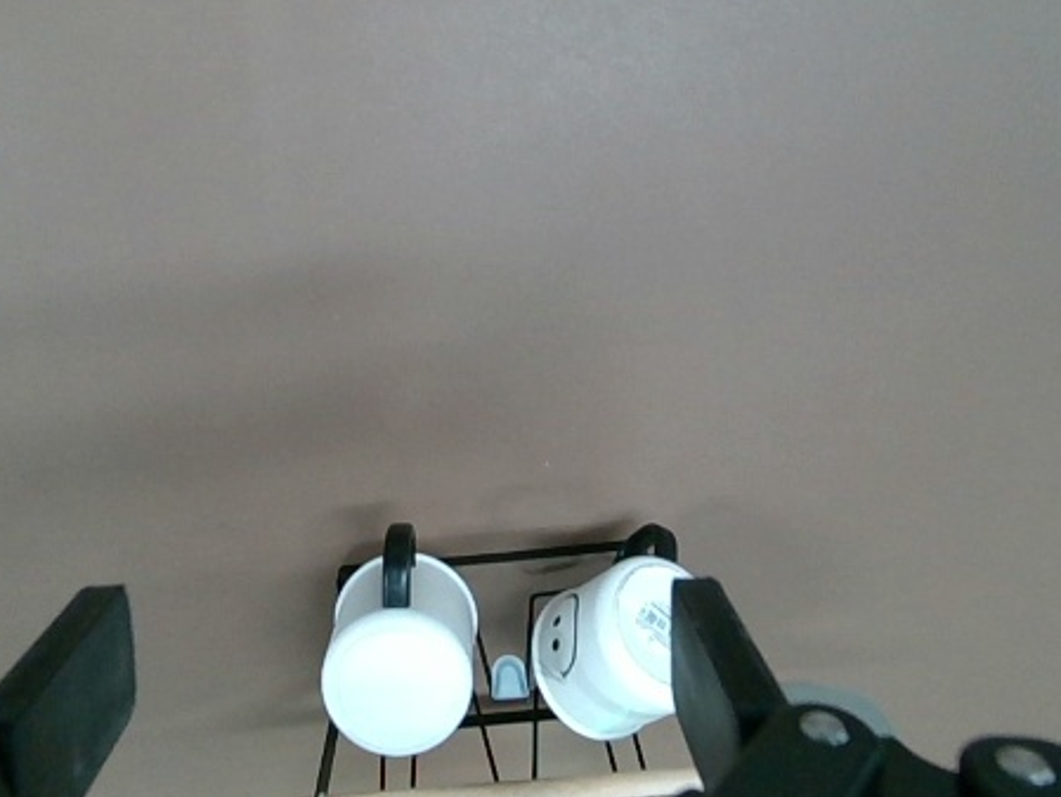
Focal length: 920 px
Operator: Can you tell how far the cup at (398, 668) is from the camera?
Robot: Approx. 52.4 cm.
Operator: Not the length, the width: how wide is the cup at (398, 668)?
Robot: Approx. 8.6 cm.
